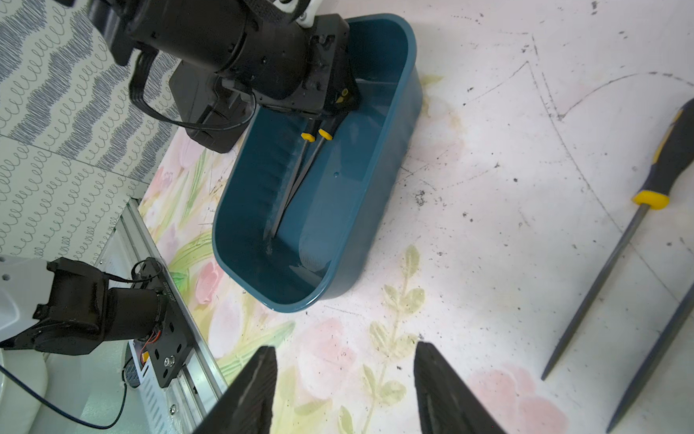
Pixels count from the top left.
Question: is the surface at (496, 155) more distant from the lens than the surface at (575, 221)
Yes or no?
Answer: yes

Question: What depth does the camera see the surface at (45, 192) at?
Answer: 0.472 m

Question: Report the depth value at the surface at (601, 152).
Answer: 0.179 m

